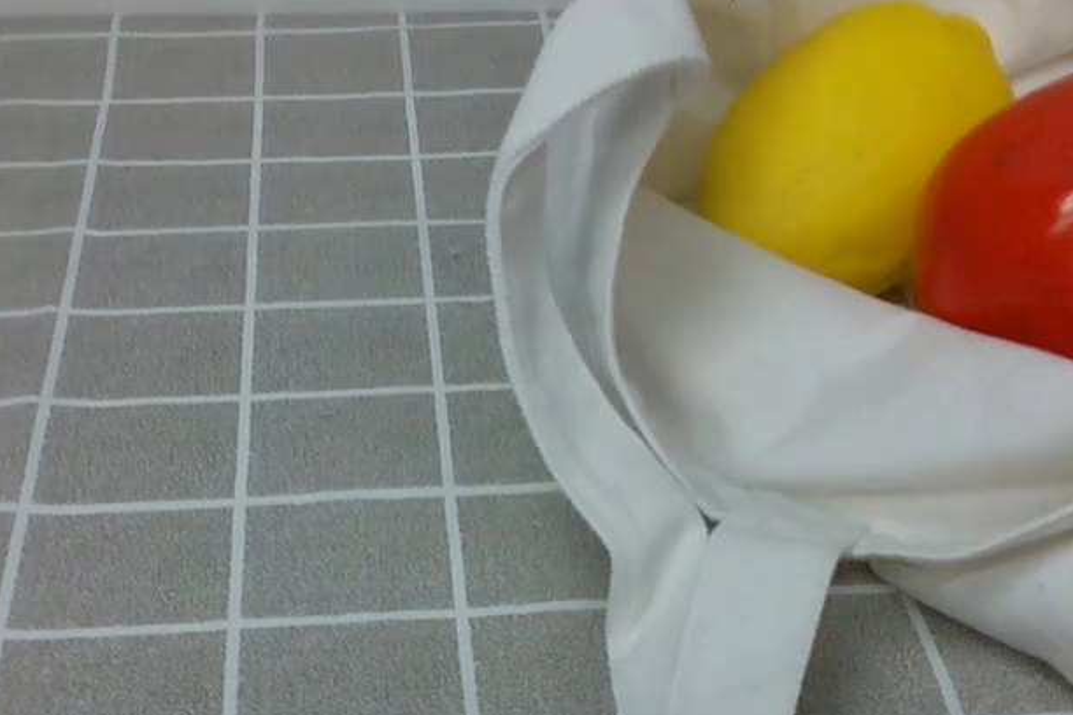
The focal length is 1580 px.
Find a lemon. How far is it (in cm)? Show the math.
Position in the image: (842, 125)
Edges: (778, 253), (929, 8)
Apparent span = sqrt((929 - 778)^2 + (253 - 8)^2) = 288 px
Actual span ≈ 7.0 cm
Depth = focal length * actual span / apparent span = 1580 * 7.0 / 288 = 38.4 cm
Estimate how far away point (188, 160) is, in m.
0.460
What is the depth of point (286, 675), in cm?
31.2
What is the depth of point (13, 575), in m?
0.332
